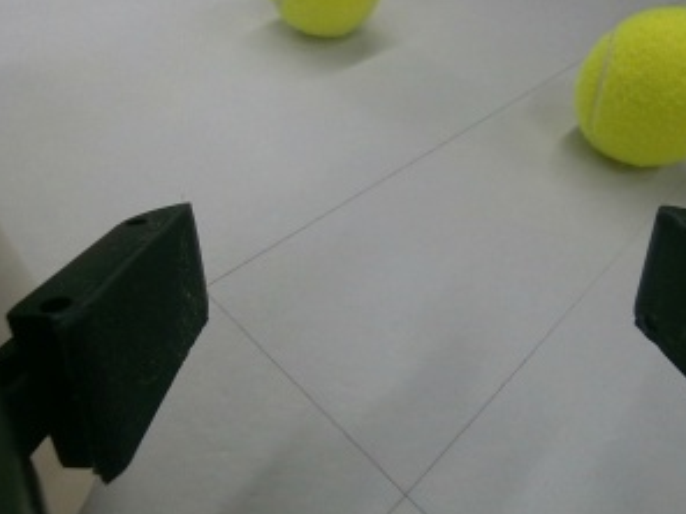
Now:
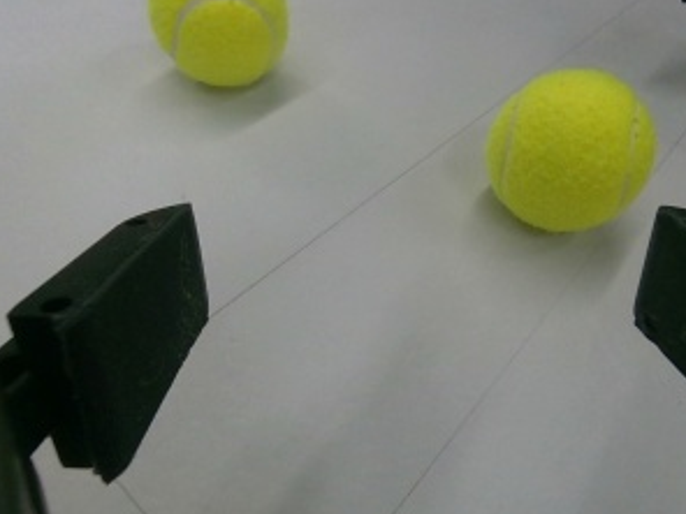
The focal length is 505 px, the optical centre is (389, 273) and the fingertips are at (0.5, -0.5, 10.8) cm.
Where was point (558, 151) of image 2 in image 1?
[655, 75]
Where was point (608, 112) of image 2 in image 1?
out of view
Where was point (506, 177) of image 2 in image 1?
[598, 106]
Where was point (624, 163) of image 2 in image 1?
out of view
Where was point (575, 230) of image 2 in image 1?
[663, 163]
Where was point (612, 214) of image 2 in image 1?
out of view
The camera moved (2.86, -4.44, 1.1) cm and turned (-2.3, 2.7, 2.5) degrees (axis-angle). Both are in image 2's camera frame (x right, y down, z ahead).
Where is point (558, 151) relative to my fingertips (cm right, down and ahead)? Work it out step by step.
Same point in image 1: (655, 75)
Lens distortion: small
Corrected for the turn = (655, 75) rotated by (2.3, -2.7, -2.5) degrees = (620, 45)
Disparity in y = 45 - 151 = -106 px
Pixels from centre = 45 - 273 = -228 px
Depth = (focal length * move down - pixels from centre * move ahead) / disparity = (505 * (-4.44) - (-228) * 1.1) / (-106) = (-2242.2 - (-250.8)) / (-106) = -1991.4 / (-106) = 18.8 cm
Right of the camera = (x - centre x) * depth / focal length = (558 - 389) * 18.8 / 505 = 6.3 cm
Down from the camera = (y - centre y) * depth / focal length = (151 - 273) * 18.8 / 505 = -4.5 cm
Offset = (right, down, depth) - fingertips = (6.3, -4.5, 18.8) - (0.5, -0.5, 10.8) = (5.8, -4.0, 8.0) cm
Between the fingers? no
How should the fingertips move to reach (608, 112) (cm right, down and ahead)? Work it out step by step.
Same point in image 1: out of view, so can't triangulate
Depth by eye ~ 18.3 cm
Right of the camera = (x - centre x) * depth / focal length = (608 - 389) * 18.3 / 505 = 7.9 cm
Down from the camera = (y - centre y) * depth / focal length = (112 - 273) * 18.3 / 505 = -5.8 cm
Offset = (right, down, depth) - fingertips = (7.9, -5.8, 18.3) - (0.5, -0.5, 10.8) = (7.4, -5.3, 7.5) cm
Between the fingers? no
